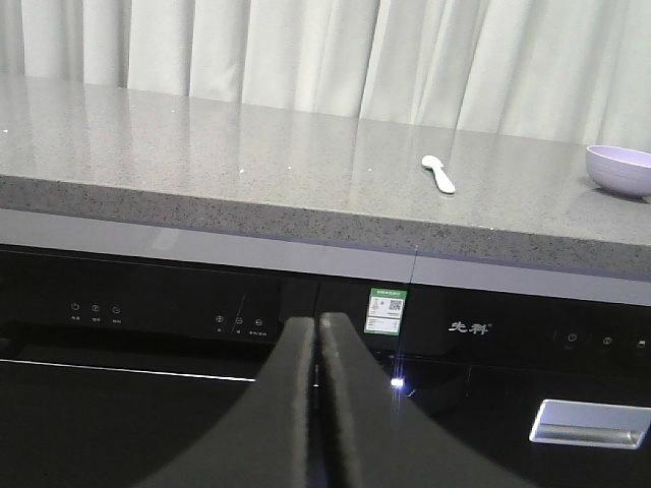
The spot at pixel [523, 419] has a depth from the camera of 70.6 centimeters.
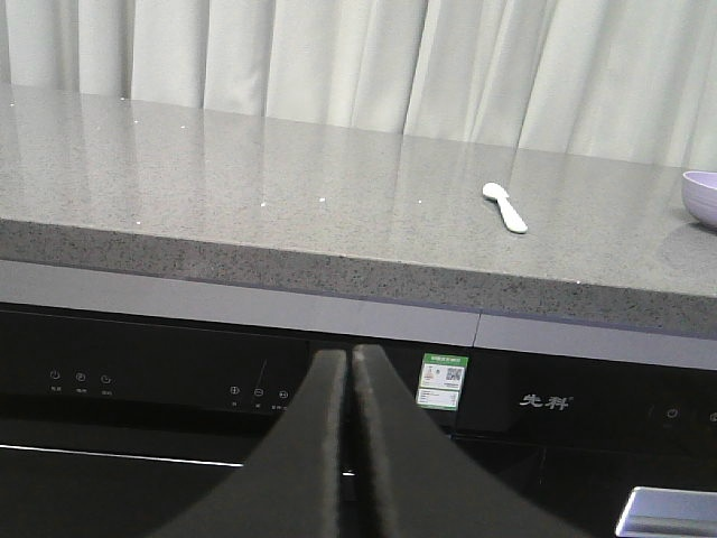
The spot at pixel [437, 43] has a depth from the camera of 102.5 centimeters.
